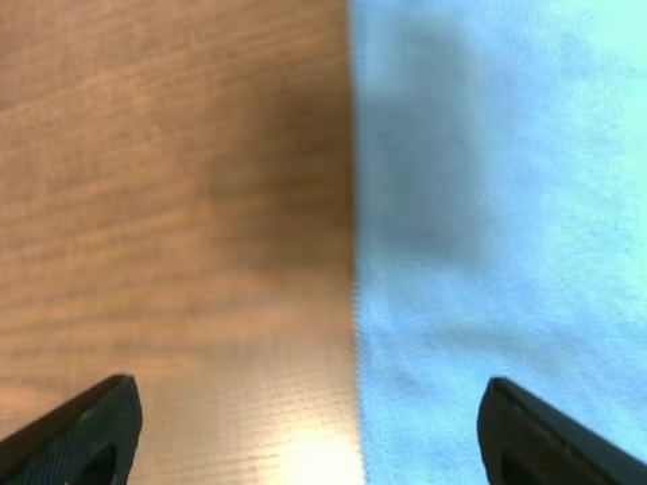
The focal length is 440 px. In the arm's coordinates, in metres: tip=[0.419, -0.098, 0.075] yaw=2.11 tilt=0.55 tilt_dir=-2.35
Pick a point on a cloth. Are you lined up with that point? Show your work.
Cloth: pixel (546, 107)
Where the gripper would land: (332, 341)
Error right in the image ≈ 0.082 m
Error up in the image ≈ 0.093 m
Image right, in the arm's axes = (cos(yaw), sin(yaw)) = (cos(2.11), sin(2.11)) = (-0.513, 0.858)
Image up, in the arm's axes = (-sin(yaw), cos(yaw)) = (-0.858, -0.513)
Move = error right × image right + error up × image up = 0.082 × (-0.513, 0.858) + 0.093 × (-0.858, -0.513) = (-0.122, 0.023) m
New position = tip + move = (0.419, -0.098) + (-0.122, 0.023) = (0.297, -0.075) m
Length of the move = √((-0.122)² + 0.023²) = 0.124 m
Lined up (within 0.02 m)? 0.124 ≥ 0.02, so no
